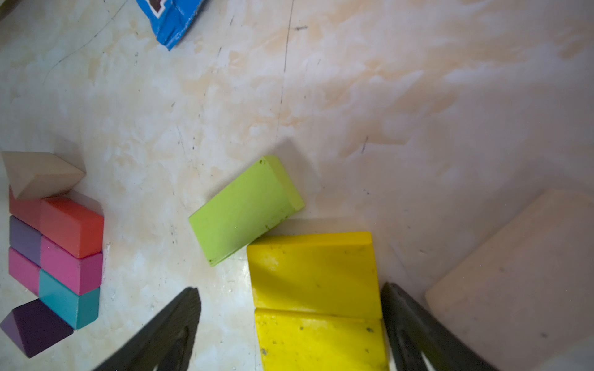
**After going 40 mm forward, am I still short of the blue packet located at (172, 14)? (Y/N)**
Y.

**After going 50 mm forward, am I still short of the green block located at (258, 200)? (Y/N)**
N.

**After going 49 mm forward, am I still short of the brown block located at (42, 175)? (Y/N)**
Y.

